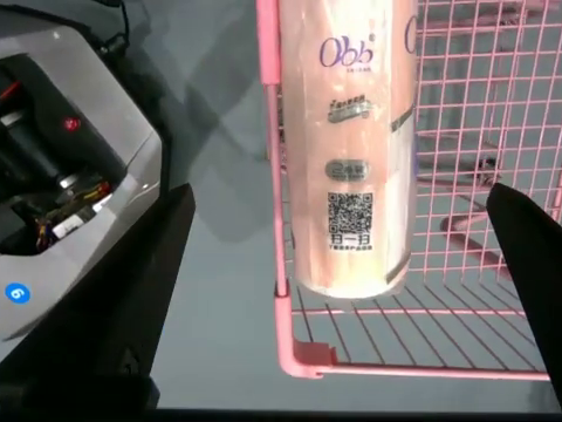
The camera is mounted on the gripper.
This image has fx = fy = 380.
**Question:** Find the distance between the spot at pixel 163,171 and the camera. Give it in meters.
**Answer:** 0.761

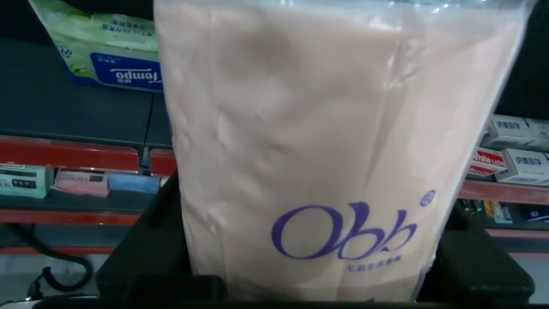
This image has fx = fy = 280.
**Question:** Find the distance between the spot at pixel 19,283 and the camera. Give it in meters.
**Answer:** 0.938

